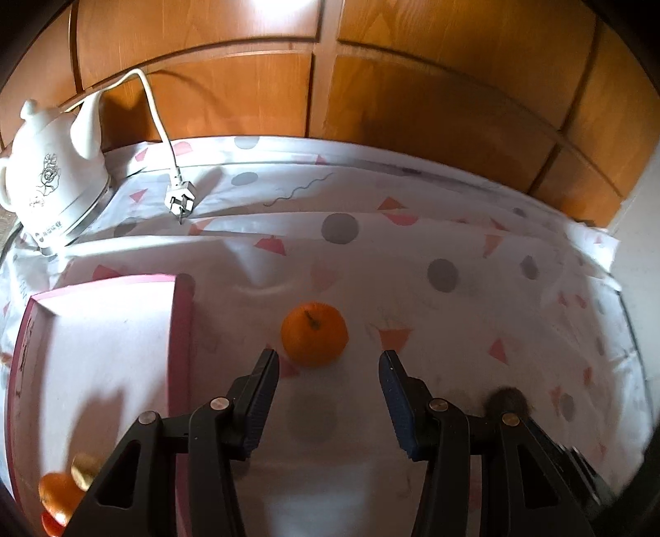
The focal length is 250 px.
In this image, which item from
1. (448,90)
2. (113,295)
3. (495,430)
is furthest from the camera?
(448,90)

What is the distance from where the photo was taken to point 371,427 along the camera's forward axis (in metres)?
0.137

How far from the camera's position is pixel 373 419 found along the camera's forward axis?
14.1cm

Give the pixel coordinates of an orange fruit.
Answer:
[58, 494]

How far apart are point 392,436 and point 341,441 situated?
1.30 inches

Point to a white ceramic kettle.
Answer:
(52, 178)

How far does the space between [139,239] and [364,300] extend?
0.660 feet

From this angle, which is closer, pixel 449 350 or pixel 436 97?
pixel 449 350

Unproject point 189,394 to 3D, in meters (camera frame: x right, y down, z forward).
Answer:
(-0.085, 0.065, 0.129)

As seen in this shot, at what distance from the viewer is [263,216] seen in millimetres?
205

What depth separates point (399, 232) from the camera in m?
0.212

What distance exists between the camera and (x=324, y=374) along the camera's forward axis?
153 mm

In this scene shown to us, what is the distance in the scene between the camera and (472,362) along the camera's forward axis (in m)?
0.173

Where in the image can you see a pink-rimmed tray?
(184,314)

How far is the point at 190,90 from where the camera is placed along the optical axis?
21.4cm

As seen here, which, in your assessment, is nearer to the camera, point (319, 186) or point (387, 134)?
point (319, 186)

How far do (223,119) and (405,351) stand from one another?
341 mm

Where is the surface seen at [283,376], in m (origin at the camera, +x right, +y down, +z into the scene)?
(-0.027, 0.054, 0.148)

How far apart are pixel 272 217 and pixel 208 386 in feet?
0.462

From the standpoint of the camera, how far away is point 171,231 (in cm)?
19.8
